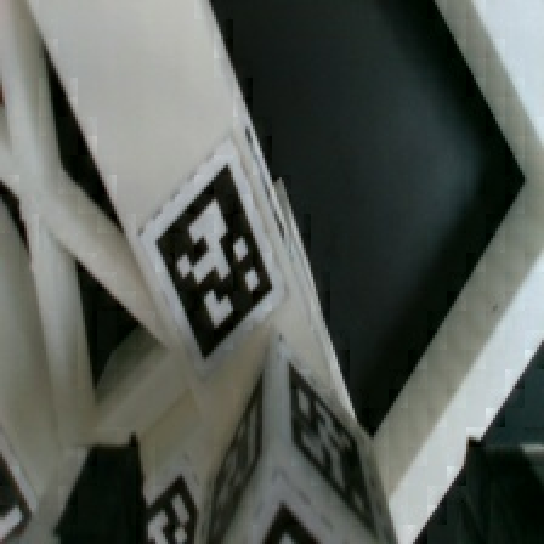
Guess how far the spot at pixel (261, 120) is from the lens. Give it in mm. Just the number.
184

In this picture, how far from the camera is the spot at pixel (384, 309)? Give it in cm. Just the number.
20.6

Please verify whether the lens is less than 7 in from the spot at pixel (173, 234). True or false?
true

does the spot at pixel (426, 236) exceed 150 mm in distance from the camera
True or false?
true

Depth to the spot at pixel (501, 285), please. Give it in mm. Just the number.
186

